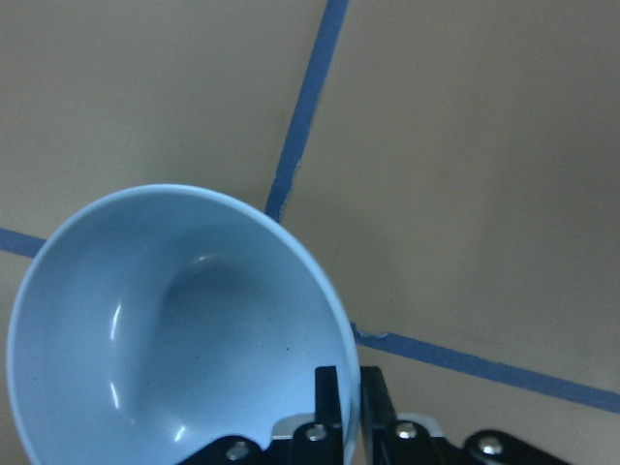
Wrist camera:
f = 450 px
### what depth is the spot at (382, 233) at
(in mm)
210 millimetres

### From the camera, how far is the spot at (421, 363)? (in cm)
22 centimetres

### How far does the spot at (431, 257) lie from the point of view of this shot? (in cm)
21 centimetres

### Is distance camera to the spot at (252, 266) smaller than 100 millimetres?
no

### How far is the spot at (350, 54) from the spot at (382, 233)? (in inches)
3 inches

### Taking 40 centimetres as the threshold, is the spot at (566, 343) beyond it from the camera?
no

